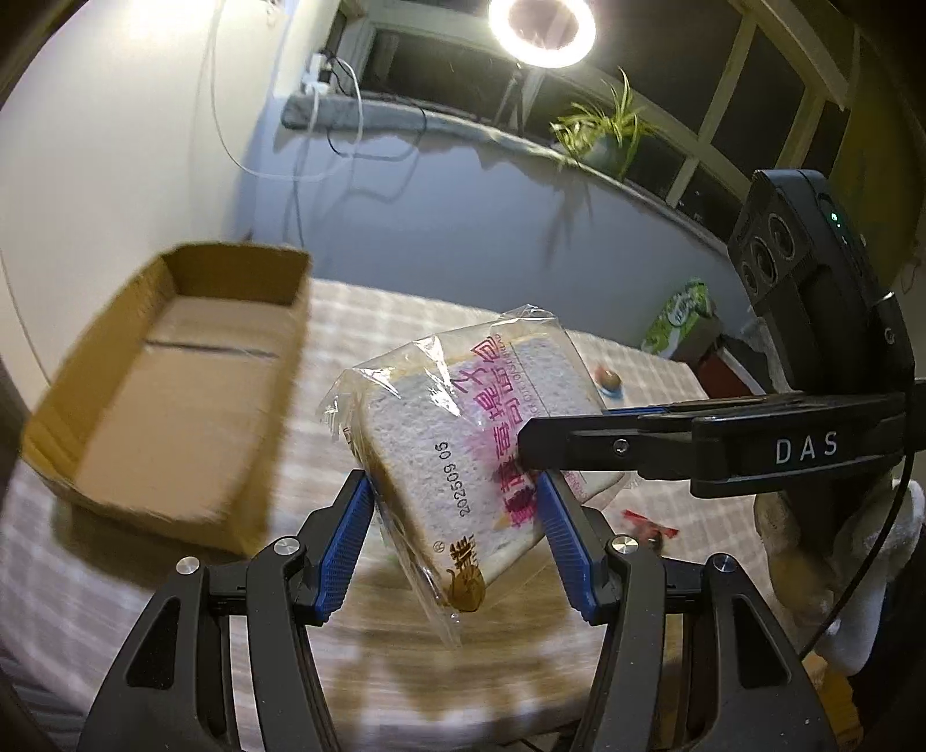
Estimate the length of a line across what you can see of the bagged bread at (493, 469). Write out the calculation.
Actual size ≈ 8.5 cm
Edges: (432, 334), (530, 549)
Size in the image = √((530 − 432)² + (549 − 334)²) = 236 px
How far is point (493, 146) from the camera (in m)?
0.619
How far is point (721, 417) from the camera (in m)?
0.067
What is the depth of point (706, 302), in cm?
81.4
